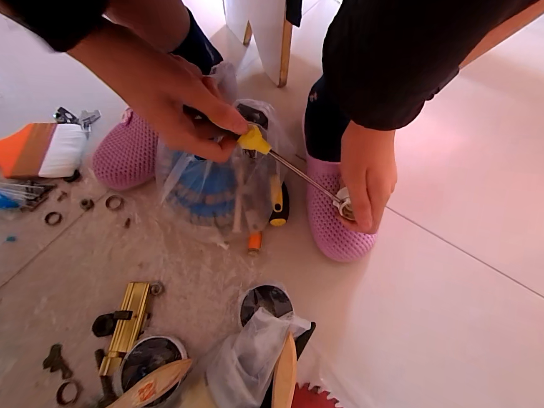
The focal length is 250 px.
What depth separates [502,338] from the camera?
301 mm

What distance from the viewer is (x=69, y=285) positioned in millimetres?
293

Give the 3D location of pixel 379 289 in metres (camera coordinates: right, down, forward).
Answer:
(0.136, 0.108, 0.315)

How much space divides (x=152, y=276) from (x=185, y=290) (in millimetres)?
45

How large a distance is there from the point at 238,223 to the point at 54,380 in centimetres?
24.5

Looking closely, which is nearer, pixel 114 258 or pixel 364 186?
pixel 364 186

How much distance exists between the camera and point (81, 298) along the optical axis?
286 mm

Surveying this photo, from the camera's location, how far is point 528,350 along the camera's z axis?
11.62 inches

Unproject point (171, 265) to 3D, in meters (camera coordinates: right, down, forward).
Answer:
(-0.123, 0.075, 0.305)

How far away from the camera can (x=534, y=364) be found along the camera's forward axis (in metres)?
0.288

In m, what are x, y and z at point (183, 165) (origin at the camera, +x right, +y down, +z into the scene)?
(-0.101, -0.044, 0.284)

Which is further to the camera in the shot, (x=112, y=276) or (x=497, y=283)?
(x=497, y=283)

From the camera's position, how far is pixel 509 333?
0.995 ft

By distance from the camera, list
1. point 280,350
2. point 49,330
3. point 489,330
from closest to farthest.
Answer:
point 280,350
point 49,330
point 489,330

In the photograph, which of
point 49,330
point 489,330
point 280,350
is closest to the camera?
point 280,350

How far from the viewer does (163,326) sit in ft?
0.923

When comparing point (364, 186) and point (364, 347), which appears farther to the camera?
point (364, 347)

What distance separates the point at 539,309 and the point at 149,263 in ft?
1.621

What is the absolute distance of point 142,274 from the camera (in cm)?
30.4

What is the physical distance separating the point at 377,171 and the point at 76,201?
381 mm

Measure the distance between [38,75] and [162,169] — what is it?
977 mm

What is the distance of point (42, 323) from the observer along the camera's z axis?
275 millimetres

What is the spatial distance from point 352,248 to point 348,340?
0.341 feet
